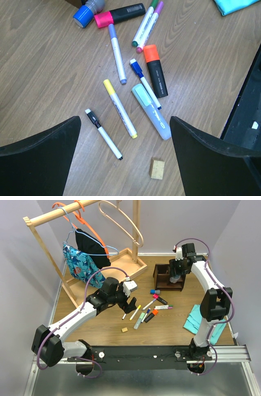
how far from the black-capped marker seen at column 103, row 133 are the gripper tips right now
[centimetres] Just the number. 15.5
